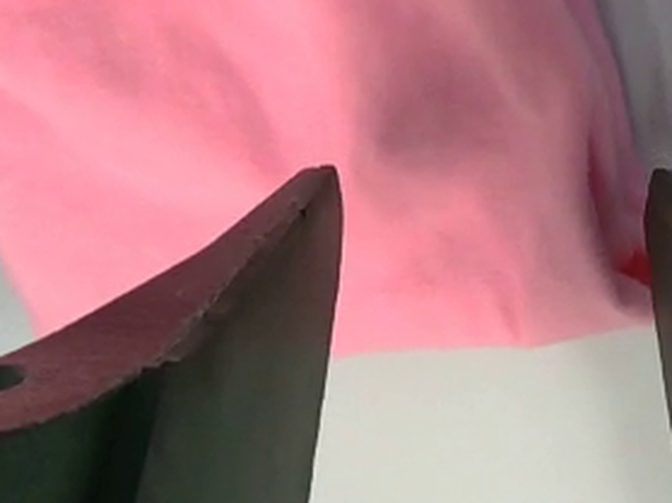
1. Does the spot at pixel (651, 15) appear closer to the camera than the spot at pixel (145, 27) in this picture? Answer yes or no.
yes
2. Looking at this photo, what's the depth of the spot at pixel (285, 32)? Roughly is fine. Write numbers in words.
sixteen centimetres
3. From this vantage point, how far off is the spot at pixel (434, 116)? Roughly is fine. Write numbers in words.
fifteen centimetres
